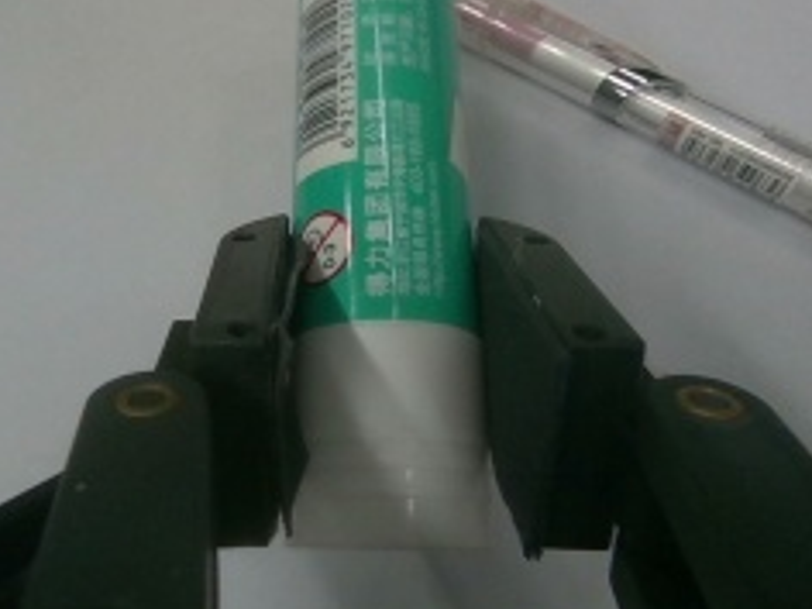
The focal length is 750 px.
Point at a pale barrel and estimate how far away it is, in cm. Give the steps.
Pixel: (717, 156)
Opposite edges: (731, 184), (759, 129)
Span in pixels = sqrt((759 - 731)**2 + (184 - 129)**2) = 62 px
Physical span ~ 1.1 cm
Distance = focal length * physical span / span in pixels = 750 * 1.1 / 62 = 13.3 cm
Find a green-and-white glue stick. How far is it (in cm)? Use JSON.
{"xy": [380, 201], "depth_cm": 9.7}
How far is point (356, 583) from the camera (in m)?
0.12
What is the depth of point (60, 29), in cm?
18.7
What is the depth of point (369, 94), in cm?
10.6
